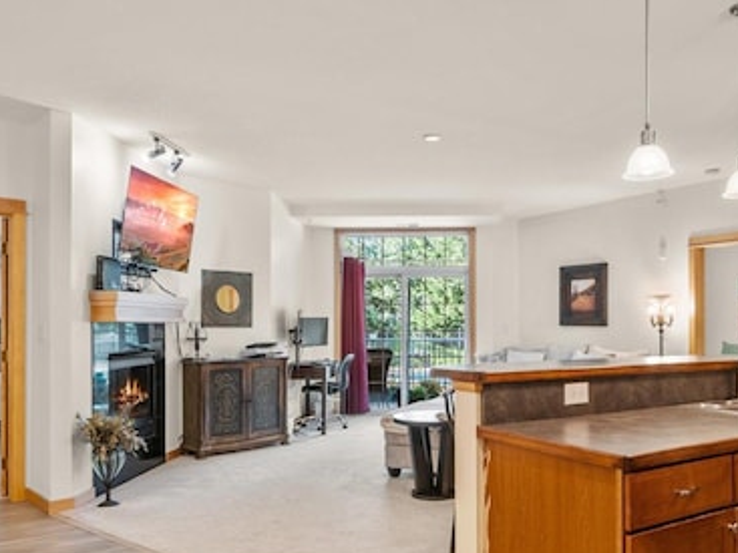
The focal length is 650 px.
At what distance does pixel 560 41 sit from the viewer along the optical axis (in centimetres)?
330

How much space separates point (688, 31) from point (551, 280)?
17.3 ft

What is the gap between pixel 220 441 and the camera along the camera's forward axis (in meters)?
6.24

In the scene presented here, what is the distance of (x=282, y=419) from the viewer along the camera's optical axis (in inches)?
268

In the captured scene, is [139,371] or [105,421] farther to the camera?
[139,371]

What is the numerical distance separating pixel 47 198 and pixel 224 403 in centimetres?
247

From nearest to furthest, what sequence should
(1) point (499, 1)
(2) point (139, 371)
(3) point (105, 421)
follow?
1. (1) point (499, 1)
2. (3) point (105, 421)
3. (2) point (139, 371)

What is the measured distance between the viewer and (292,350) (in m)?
8.06

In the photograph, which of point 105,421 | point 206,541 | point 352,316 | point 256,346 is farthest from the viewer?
point 352,316

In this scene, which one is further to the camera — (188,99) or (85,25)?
(188,99)

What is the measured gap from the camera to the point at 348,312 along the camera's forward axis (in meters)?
9.10

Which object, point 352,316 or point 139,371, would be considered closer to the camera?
point 139,371

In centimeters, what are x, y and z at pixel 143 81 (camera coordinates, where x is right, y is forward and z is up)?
(-131, 408, 113)

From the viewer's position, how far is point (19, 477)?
480 cm

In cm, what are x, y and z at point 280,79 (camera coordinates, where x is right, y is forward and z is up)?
(-50, 398, 114)

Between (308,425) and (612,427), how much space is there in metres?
6.28

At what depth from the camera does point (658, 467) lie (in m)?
1.62

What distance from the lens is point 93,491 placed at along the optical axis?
4816mm

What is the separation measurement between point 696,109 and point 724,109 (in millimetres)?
186

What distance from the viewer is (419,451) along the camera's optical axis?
4.66 meters

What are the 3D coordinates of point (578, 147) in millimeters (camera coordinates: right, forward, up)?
(1730, 5316, 1050)

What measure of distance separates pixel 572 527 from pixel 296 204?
6572 mm

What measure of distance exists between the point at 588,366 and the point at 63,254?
3.74 meters
